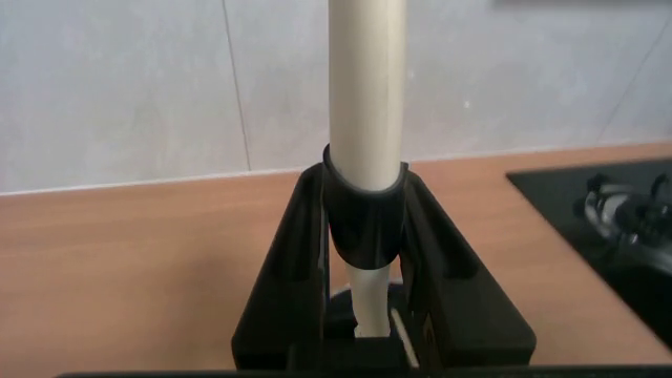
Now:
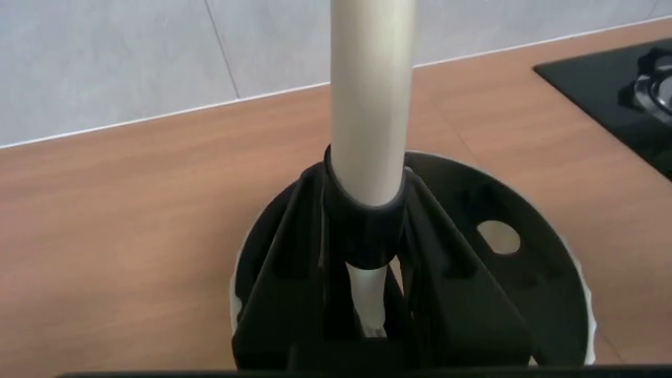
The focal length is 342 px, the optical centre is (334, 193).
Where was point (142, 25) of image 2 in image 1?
[175, 103]
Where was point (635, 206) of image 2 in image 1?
[586, 311]
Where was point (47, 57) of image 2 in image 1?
[84, 118]
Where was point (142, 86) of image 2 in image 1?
[162, 151]
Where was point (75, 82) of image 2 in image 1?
[102, 141]
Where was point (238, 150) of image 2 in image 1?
[245, 222]
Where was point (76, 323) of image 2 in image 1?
out of view
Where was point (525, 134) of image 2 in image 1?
[497, 235]
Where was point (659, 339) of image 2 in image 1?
out of view
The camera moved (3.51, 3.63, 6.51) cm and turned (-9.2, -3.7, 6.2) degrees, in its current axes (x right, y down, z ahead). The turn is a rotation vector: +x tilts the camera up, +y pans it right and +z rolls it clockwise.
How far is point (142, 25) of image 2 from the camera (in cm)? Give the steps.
In image 1: (175, 103)
Lens distortion: small
Corrected for the turn = (175, 103) rotated by (9.2, 3.7, -6.2) degrees = (182, 62)
Shift in x = 182 − 142 = 40 px
Pixels from centre = 182 − 334 = -152 px
Depth = (focal length × move right − pixels from centre × move ahead) / shift = (342 × 3.51 − (-152) × 6.51) / 40 = (1200.42 − (-989.52)) / 40 = 2189.94 / 40 = 54.7 cm
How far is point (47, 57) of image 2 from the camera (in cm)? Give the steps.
In image 1: (84, 118)
Lens distortion: small
Corrected for the turn = (84, 118) rotated by (9.2, 3.7, -6.2) degrees = (97, 90)
Shift in x = 97 − 47 = 50 px
Pixels from centre = 97 − 334 = -237 px
Depth = (focal length × move right − pixels from centre × move ahead) / shift = (342 × 3.51 − (-237) × 6.51) / 50 = (1200.42 − (-1542.87)) / 50 = 2743.29 / 50 = 54.9 cm
